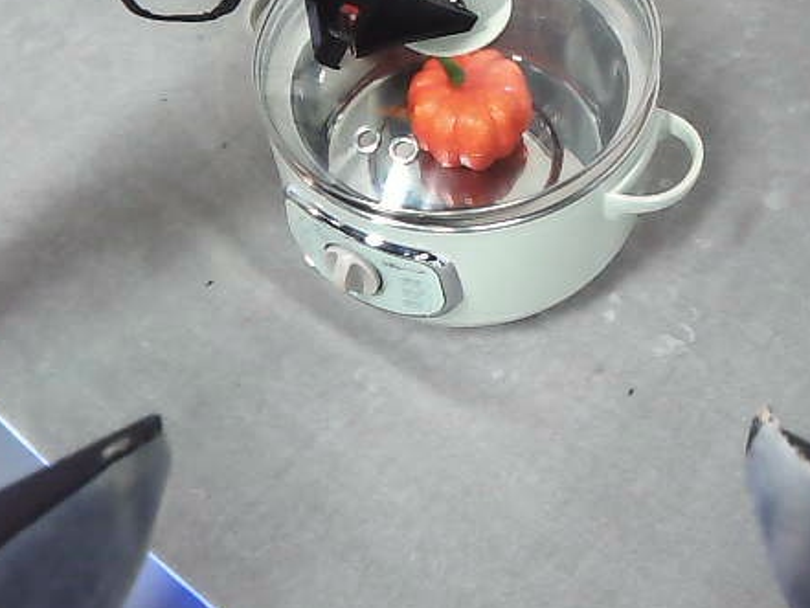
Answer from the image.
With y growing downward, would a filter keeping objects whose y is greater than the y of the knob keep the orange pumpkin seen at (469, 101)?
no

If you swept your gaze across the photo from one side edge to the other, which edge, right or left, should you start from to reach the lid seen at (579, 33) as early as possible?
right

In the camera image, which way should you not move to go from the knob toward the lid, right or left?
left

If the gripper shifted slightly right, as seen from its camera, would its distance to the knob become larger or smaller?
larger

